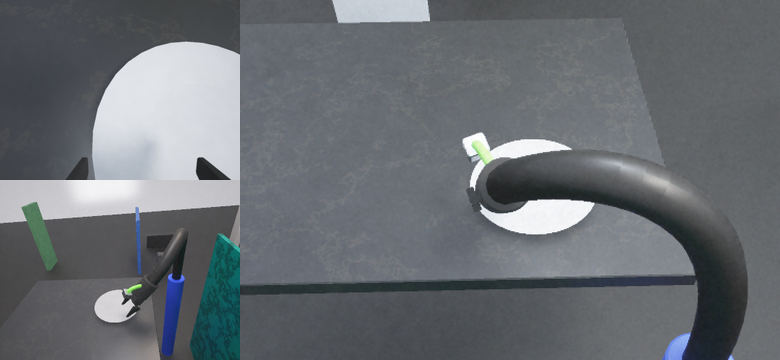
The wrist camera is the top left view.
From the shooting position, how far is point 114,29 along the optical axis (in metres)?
0.202

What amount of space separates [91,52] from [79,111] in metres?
0.066

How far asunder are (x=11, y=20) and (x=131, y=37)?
0.131 m

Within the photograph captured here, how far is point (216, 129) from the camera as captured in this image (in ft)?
0.518

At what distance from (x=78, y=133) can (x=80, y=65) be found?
0.068 metres

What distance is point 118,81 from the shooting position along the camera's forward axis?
15.5 centimetres

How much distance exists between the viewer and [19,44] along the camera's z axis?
0.177 m

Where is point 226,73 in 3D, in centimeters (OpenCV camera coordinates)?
(11.3, -1.7, 18.1)

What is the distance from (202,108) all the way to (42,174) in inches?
5.98

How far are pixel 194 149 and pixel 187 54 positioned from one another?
0.097 meters

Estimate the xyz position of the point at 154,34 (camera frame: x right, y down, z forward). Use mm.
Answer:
(42, -67, 208)

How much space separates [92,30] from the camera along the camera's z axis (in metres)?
0.197

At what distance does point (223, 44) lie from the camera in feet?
0.706

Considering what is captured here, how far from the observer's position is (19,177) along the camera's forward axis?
0.126 m

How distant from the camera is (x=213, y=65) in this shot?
0.601ft

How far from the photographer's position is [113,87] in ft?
0.497

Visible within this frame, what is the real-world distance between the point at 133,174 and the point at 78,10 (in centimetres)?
18.9

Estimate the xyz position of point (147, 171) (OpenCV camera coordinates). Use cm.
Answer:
(2.2, 6.4, 13.3)
